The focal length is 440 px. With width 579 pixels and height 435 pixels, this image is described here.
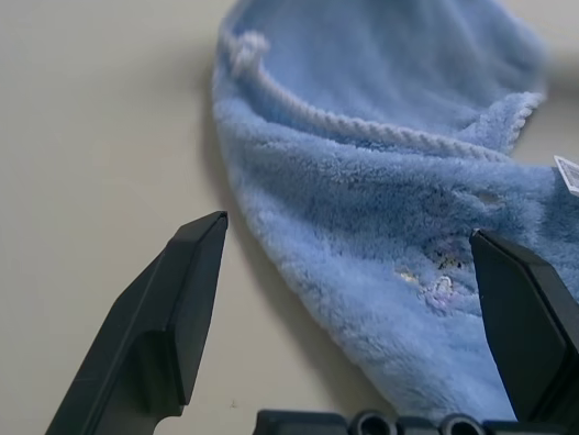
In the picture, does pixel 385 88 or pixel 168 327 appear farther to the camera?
pixel 385 88

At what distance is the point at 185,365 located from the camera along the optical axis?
8.8cm

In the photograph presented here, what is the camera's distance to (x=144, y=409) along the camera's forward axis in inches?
3.23

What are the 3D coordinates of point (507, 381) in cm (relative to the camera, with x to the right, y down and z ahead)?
(5.0, 3.8, 9.6)

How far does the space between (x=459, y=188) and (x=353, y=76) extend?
93 mm

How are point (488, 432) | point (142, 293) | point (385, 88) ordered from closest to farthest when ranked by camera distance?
point (488, 432) → point (142, 293) → point (385, 88)

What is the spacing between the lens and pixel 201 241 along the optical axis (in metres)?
0.103

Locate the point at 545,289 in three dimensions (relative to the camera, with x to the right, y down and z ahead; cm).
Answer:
(5.3, 1.5, 8.7)

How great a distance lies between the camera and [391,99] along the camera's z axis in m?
0.221

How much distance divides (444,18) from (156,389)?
0.737ft

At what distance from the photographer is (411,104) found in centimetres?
21.9

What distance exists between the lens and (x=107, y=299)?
188 mm

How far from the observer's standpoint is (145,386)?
0.268 ft

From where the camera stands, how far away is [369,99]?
22.1cm

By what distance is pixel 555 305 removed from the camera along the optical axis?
0.273ft

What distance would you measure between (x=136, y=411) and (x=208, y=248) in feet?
0.132

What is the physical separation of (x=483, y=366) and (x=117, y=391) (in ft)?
0.367

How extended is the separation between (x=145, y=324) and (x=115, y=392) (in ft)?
0.043

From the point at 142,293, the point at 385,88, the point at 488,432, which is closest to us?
the point at 488,432

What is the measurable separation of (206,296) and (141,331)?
29mm

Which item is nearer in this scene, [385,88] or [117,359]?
[117,359]

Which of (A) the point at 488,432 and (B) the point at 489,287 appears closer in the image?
(A) the point at 488,432

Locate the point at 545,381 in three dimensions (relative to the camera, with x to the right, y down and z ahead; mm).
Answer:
(50, 32, 81)
